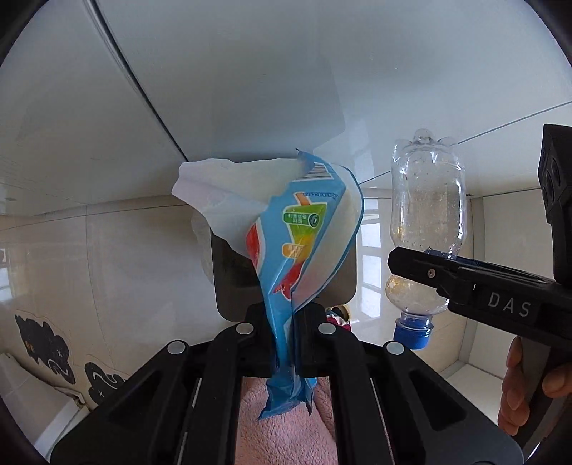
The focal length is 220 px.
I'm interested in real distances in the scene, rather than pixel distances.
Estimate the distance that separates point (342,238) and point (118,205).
about 67.0 cm
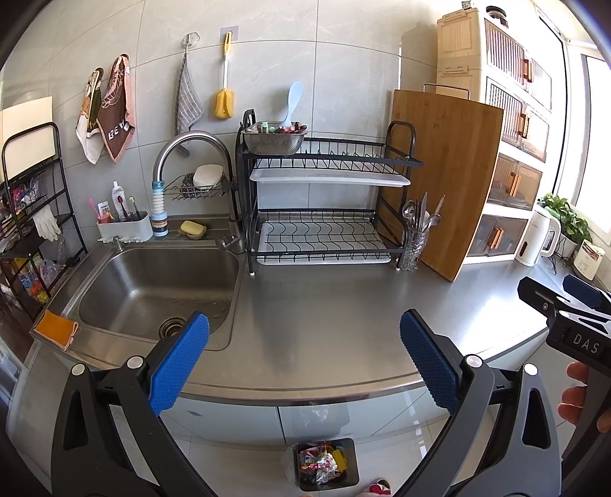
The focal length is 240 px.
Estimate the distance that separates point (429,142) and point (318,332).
about 55.7 cm
